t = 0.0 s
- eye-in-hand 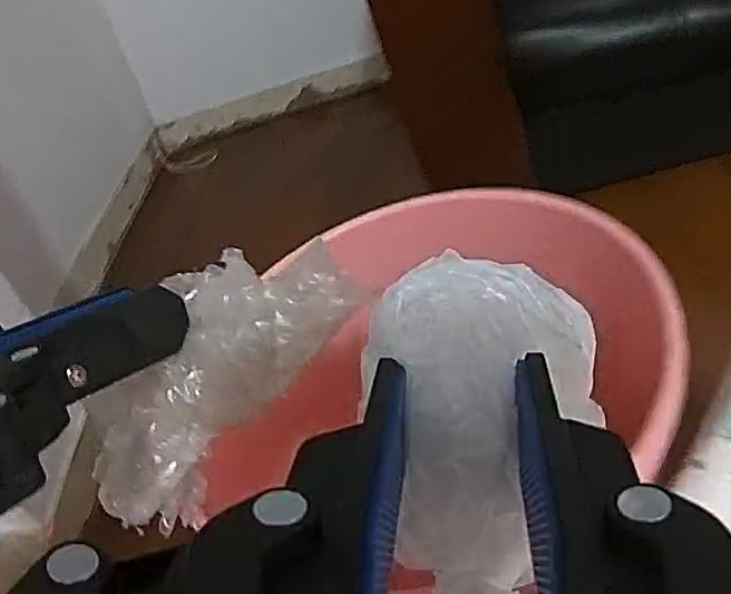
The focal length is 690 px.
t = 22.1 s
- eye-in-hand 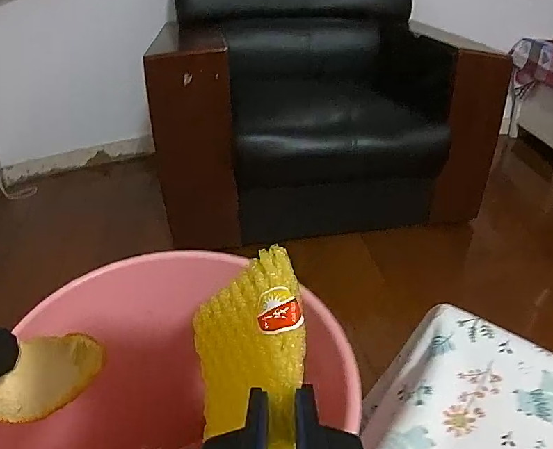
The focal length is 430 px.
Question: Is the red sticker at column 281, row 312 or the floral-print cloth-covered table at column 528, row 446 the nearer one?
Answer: Should be the red sticker.

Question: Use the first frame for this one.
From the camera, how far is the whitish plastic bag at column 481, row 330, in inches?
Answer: I'd say 5.0 in.

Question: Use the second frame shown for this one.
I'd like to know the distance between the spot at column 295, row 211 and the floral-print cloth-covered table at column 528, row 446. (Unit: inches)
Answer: About 36.8 in.

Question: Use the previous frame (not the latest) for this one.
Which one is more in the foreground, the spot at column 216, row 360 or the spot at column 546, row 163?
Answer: The spot at column 216, row 360 is closer to the camera.

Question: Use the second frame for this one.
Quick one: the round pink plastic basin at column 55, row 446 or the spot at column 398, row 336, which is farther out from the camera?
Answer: The spot at column 398, row 336, I'd say.

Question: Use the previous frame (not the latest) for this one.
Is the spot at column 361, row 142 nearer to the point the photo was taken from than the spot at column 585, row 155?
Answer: No.

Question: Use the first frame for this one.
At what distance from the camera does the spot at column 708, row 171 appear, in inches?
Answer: 42.6 in.

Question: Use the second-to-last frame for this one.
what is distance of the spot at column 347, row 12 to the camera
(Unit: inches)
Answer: 66.3 in from the camera.

